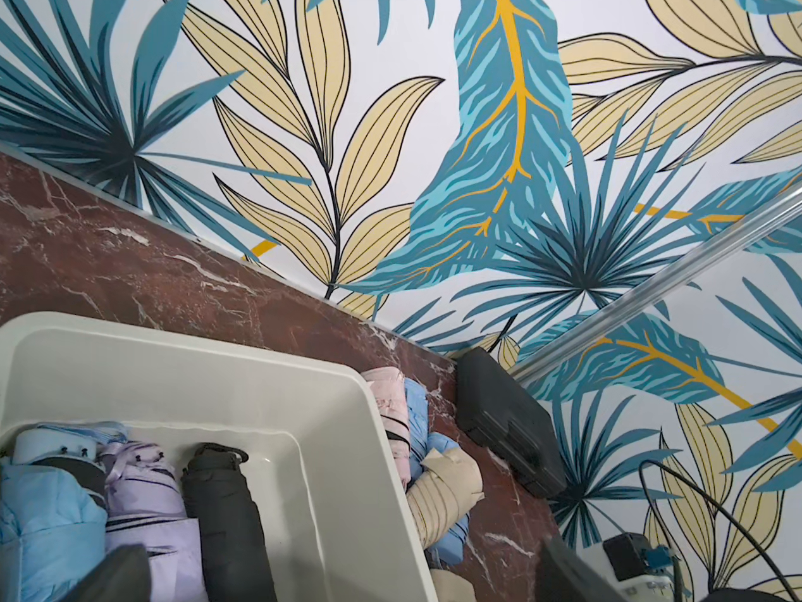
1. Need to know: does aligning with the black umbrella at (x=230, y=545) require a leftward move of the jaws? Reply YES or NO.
YES
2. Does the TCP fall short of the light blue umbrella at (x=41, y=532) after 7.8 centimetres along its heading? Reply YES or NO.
YES
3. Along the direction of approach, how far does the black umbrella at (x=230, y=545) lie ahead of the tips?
16.7 centimetres
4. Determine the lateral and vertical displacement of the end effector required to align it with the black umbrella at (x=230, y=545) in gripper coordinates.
8.7 centimetres left, then 22.1 centimetres down
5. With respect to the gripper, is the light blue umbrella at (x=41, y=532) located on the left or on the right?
Left
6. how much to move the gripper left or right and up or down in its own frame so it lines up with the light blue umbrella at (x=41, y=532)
18.2 centimetres left, then 13.9 centimetres down
